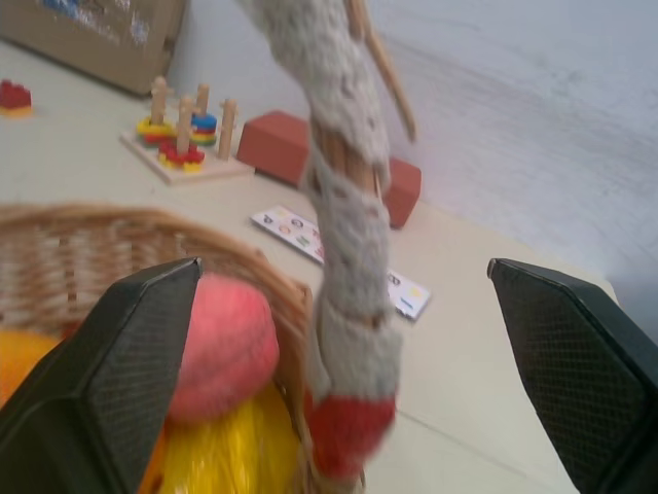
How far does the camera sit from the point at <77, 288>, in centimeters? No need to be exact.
22 cm.
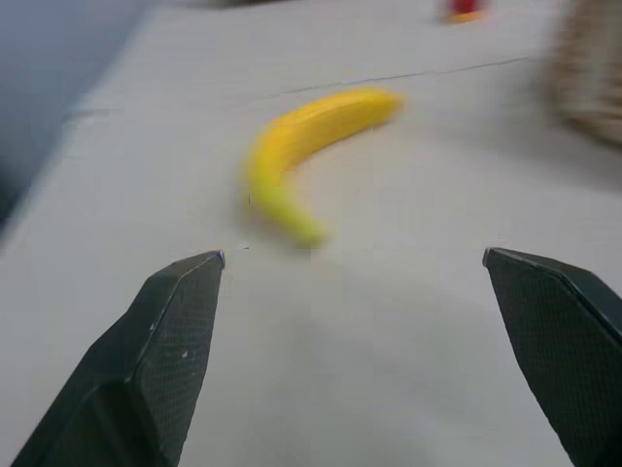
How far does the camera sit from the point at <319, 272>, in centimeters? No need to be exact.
18 cm.
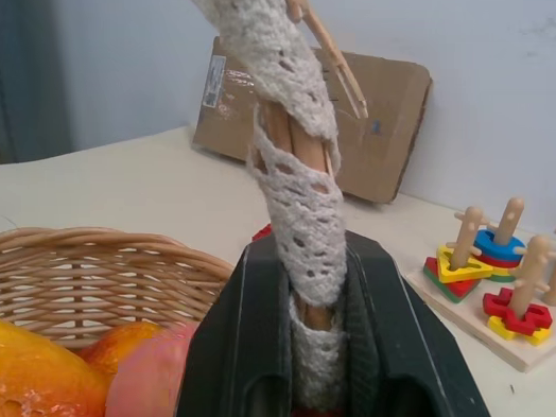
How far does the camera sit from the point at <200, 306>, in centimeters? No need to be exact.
24 cm.
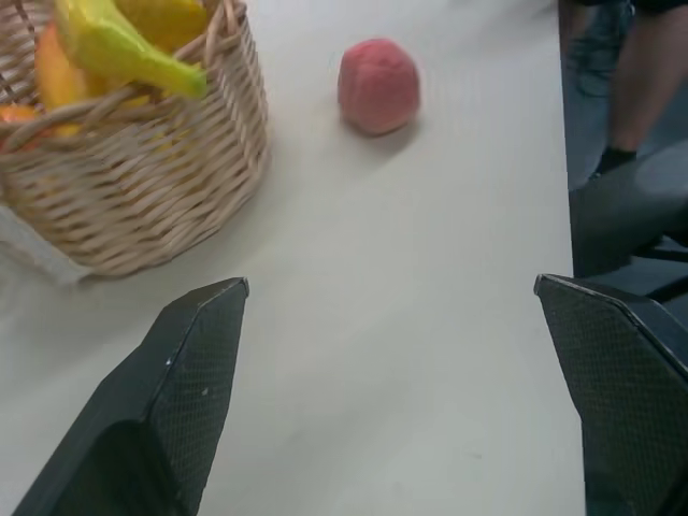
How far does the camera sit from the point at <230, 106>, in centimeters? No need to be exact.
21 cm.
